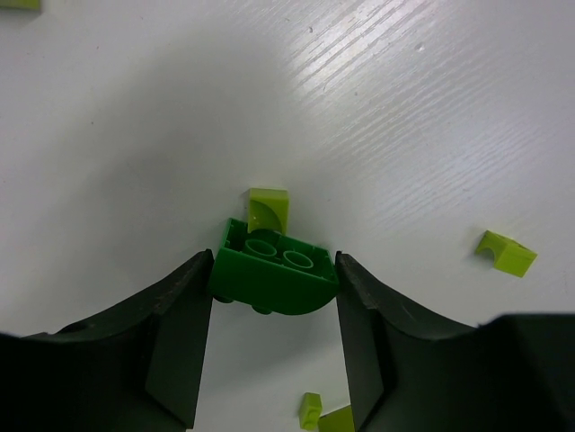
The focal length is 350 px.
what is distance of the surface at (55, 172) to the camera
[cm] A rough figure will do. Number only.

14

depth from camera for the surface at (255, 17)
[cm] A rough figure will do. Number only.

13

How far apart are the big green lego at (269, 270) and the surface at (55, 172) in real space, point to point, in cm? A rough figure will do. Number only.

10

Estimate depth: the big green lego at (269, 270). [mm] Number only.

125

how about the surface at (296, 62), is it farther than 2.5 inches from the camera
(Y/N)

Y

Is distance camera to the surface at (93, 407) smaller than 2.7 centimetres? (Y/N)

N

